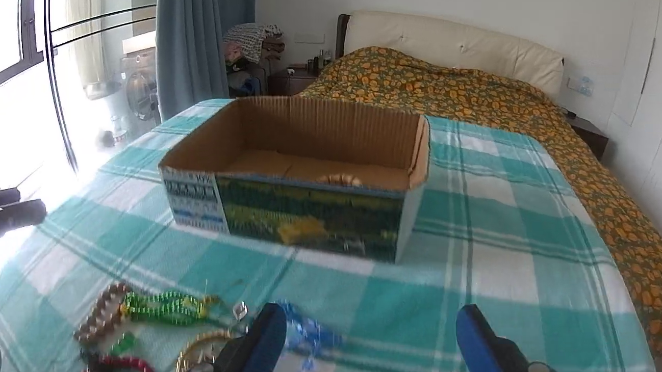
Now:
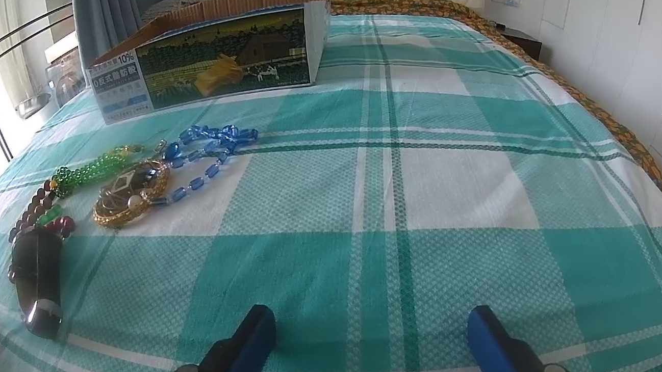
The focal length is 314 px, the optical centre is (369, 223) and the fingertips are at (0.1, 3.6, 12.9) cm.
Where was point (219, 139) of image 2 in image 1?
[303, 334]
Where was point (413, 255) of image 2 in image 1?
out of view
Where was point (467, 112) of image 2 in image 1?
[531, 336]
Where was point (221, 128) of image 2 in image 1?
[304, 314]
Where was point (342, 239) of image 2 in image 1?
out of view
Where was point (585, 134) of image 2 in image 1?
[625, 357]
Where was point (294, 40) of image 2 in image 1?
[388, 223]
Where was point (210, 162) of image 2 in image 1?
[296, 366]
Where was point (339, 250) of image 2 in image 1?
out of view
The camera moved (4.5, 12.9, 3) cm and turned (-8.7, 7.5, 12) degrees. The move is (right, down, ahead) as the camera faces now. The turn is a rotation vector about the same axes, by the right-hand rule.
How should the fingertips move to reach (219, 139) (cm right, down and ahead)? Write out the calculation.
In image 1: (303, 334)
Lens distortion: too large to triangulate
Estimated depth ≈ 21.3 cm
Right of the camera ≈ -11.4 cm
Down from the camera ≈ -6.4 cm
From the fingertips = (right, down, depth) − fingertips = (-11.4, -6.4, 21.3) − (0.1, 3.6, 12.9) = (-11.5, -10.0, 8.4) cm
Would the fingertips close on that exact spot? no
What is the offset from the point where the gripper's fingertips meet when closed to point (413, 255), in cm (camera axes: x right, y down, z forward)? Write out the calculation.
In image 1: out of view, so can't triangulate
Estimated depth ≈ 14.3 cm
Right of the camera = (x − centre x) × depth / focal length = (413 − 369) × 14.3 / 314 = 2.0 cm
Down from the camera = (y − centre y) × depth / focal length = (255 − 223) × 14.3 / 314 = 1.5 cm
From the fingertips = (right, down, depth) − fingertips = (2.0, 1.5, 14.3) − (0.1, 3.6, 12.9) = (1.9, -2.1, 1.4) cm
Would the fingertips close on that exact spot? no
